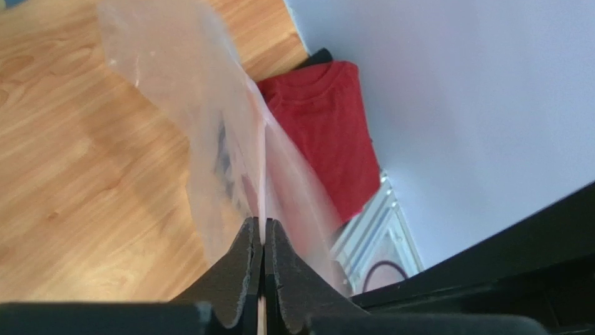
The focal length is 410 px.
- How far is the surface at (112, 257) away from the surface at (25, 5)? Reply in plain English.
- The actual distance between the surface at (112, 257) and the surface at (25, 5) is close to 0.230 m.
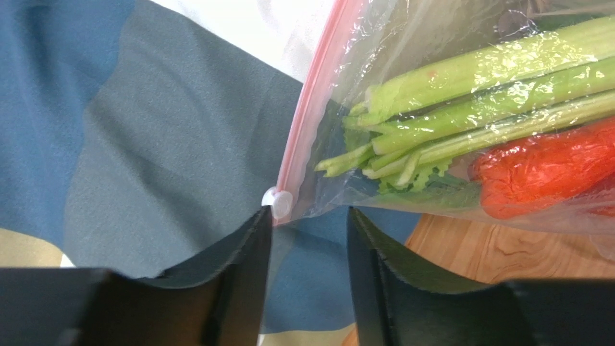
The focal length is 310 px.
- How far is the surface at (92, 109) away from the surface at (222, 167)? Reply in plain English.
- The actual distance between the surface at (92, 109) and the surface at (222, 167) is close to 0.076 m.
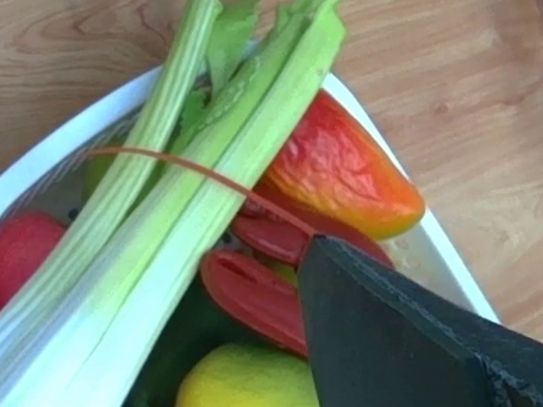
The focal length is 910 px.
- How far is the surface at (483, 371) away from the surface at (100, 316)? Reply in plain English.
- The actual distance between the surface at (483, 371) and the surface at (100, 316) is close to 0.261 m.
